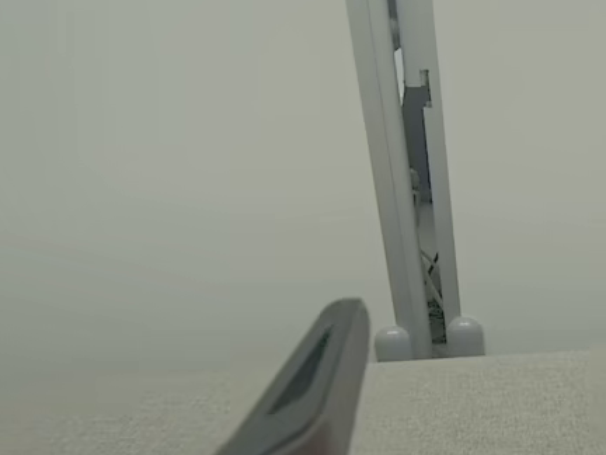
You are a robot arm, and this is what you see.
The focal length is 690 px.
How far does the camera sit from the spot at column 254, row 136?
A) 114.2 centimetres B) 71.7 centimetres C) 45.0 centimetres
B) 71.7 centimetres
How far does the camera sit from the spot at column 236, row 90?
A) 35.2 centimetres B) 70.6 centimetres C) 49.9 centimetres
B) 70.6 centimetres
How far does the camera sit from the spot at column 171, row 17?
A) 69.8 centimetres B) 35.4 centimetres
A) 69.8 centimetres
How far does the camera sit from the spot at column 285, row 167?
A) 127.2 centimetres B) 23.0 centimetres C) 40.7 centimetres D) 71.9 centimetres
D) 71.9 centimetres
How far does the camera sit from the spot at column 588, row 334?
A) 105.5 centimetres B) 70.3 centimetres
B) 70.3 centimetres
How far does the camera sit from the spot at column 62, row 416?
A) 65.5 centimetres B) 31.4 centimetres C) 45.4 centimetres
C) 45.4 centimetres
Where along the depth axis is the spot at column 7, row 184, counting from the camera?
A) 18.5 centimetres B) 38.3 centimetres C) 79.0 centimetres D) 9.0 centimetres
C) 79.0 centimetres
